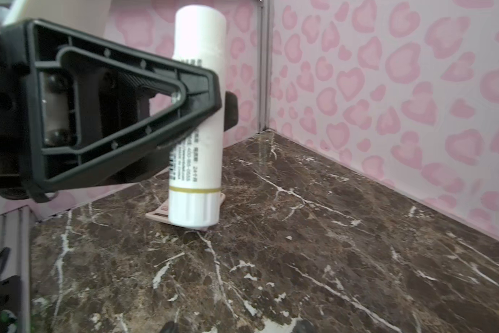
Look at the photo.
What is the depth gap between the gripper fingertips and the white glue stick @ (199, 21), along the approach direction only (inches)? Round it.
2 in
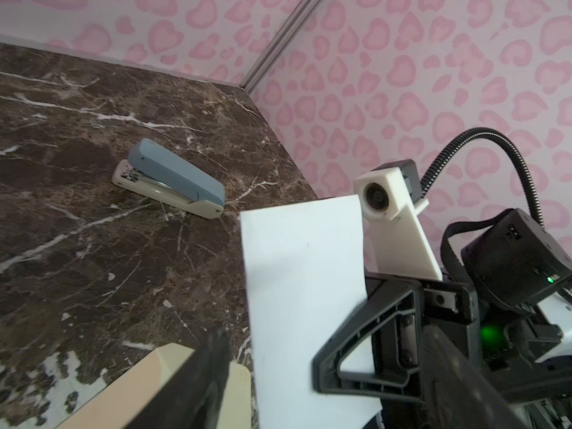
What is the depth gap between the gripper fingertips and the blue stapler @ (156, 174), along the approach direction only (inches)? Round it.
12 in
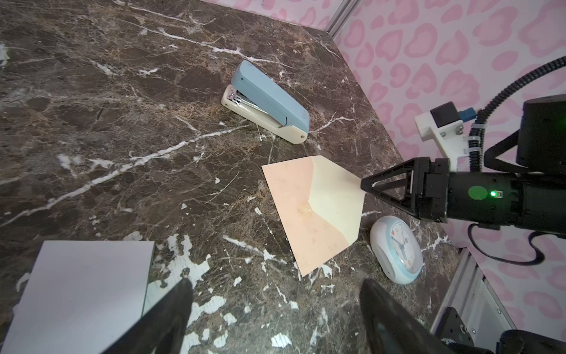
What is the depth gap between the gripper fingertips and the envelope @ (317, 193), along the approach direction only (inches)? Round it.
9 in
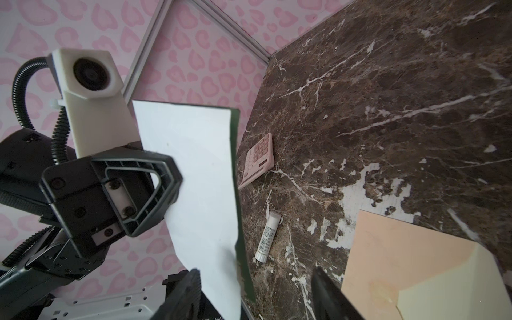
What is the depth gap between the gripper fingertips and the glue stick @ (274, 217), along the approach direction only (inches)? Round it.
9 in
